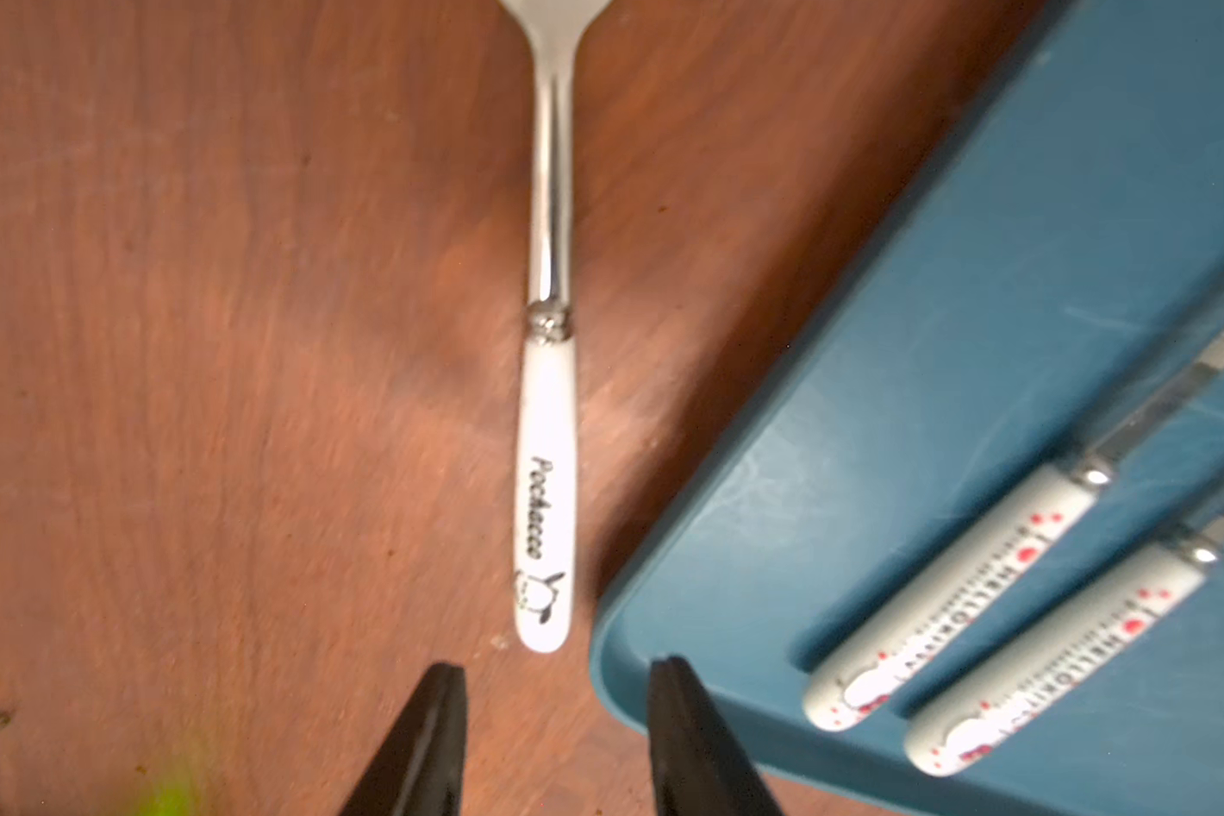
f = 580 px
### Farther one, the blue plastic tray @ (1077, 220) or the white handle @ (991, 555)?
white handle

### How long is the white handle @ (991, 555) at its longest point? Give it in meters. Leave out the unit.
0.08

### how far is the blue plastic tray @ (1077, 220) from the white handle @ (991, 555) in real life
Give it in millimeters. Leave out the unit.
64

